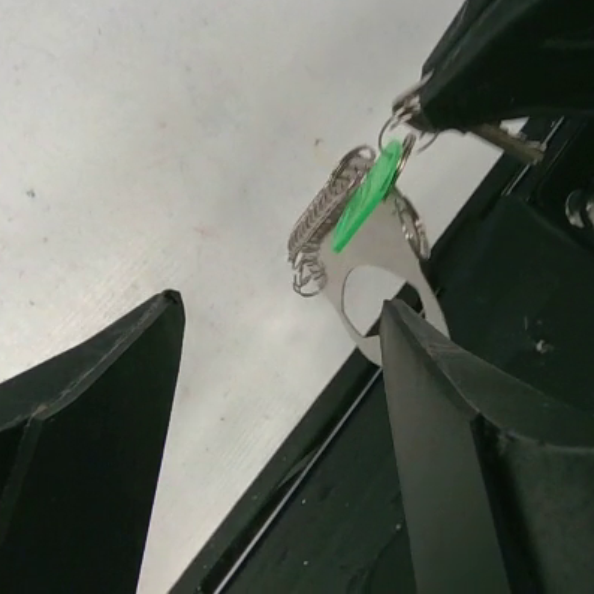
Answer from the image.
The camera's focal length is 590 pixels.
Which direction, left or right, aligns the end effector with the green tag?
1. right 2. left
1. right
Along the tool's pointing axis, how far past the tip is the green tag?
1. 1.7 inches 2. 2.4 inches
1. 1.7 inches
